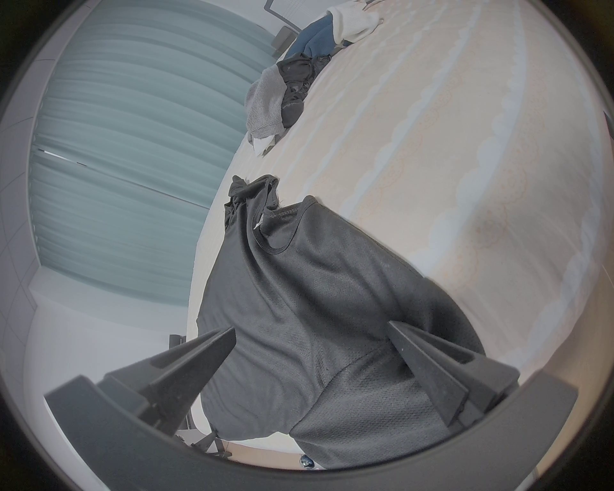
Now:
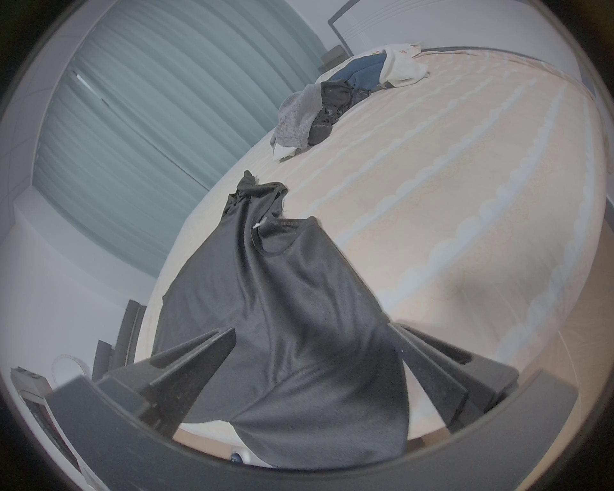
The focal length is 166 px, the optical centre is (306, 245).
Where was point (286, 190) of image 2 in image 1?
[276, 180]
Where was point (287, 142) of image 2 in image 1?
[262, 132]
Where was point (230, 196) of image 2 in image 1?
[226, 206]
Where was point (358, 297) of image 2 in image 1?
[385, 270]
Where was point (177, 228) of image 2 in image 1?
[192, 254]
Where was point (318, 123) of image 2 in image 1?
[287, 103]
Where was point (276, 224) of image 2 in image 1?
[275, 217]
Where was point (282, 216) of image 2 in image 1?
[279, 207]
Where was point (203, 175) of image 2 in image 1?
[199, 195]
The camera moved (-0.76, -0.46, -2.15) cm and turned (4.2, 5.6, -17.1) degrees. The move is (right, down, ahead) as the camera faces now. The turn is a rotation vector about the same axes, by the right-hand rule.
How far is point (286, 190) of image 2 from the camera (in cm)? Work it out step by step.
In image 1: (276, 180)
Lens distortion: small
With the camera's turn undone = (276, 180) rotated by (-4.2, -5.6, 17.1) degrees = (279, 184)
Shift in x = 279 - 286 = -7 px, too small to triangulate
Depth ≈ 28.9 cm
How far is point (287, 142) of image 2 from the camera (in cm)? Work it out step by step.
In image 1: (262, 132)
Lens distortion: too large to triangulate
Depth ≈ 34.2 cm
